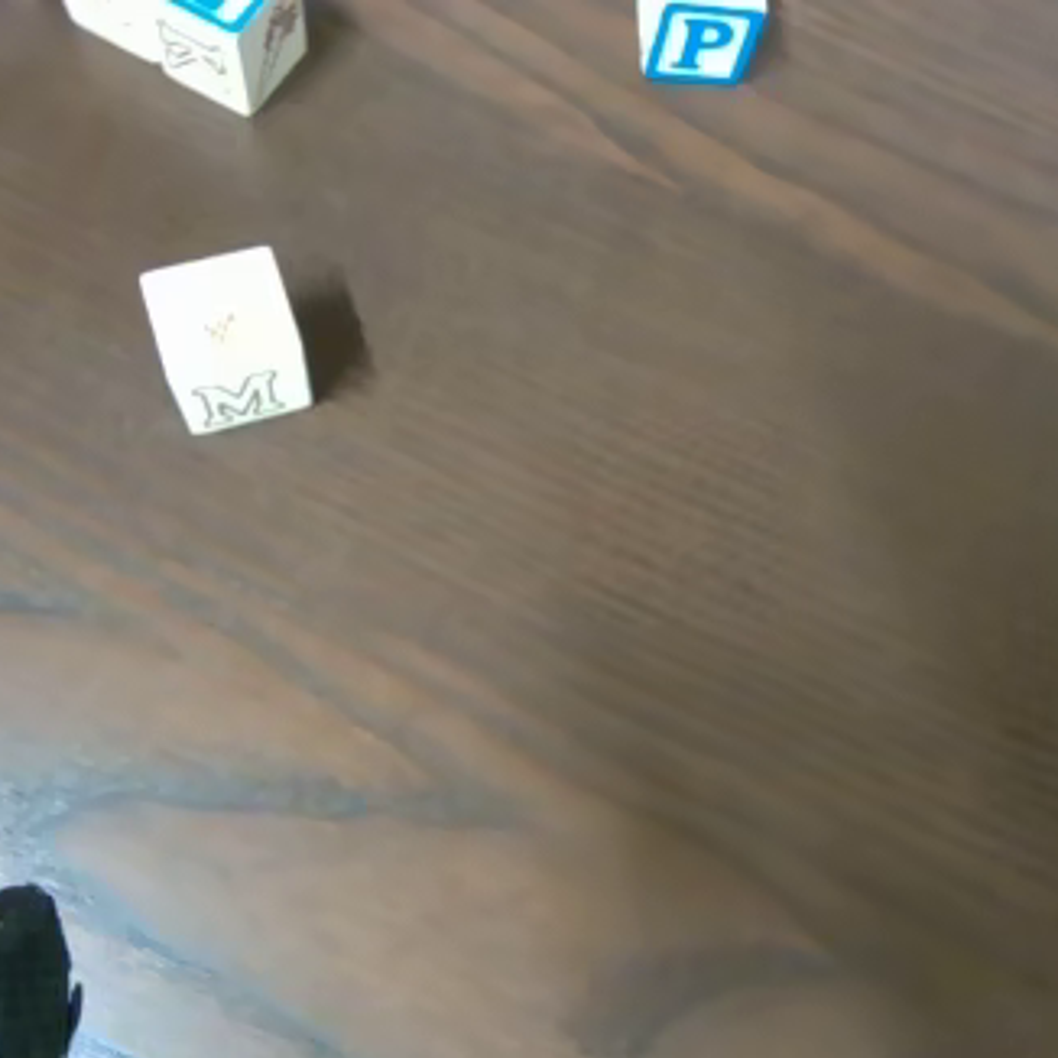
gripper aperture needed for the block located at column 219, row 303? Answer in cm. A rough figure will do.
3cm
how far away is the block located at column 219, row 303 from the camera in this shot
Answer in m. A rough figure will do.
0.24m
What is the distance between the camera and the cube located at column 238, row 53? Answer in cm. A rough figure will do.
26cm
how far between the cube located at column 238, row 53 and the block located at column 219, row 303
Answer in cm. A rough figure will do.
8cm
